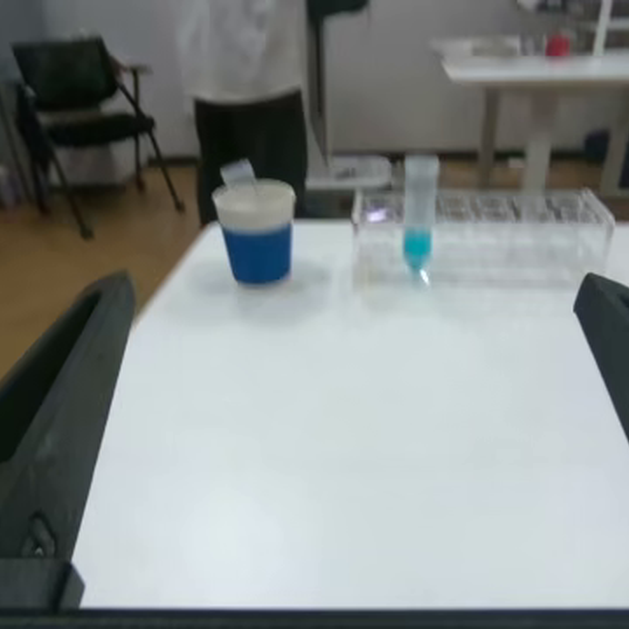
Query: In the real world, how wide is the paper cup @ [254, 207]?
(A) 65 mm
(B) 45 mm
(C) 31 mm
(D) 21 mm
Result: (A)
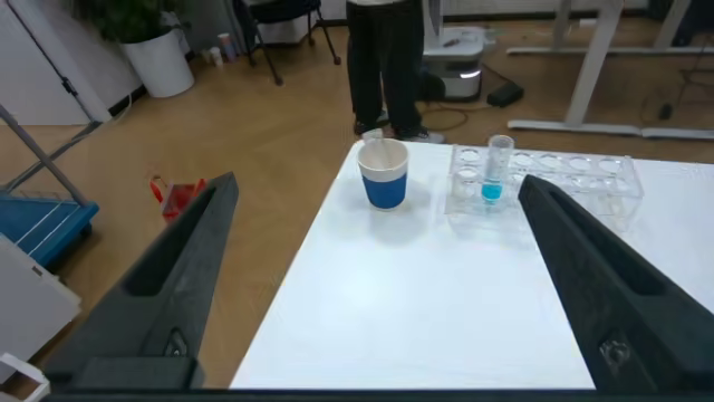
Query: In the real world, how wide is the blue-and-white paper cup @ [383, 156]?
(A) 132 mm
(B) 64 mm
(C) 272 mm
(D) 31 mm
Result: (B)
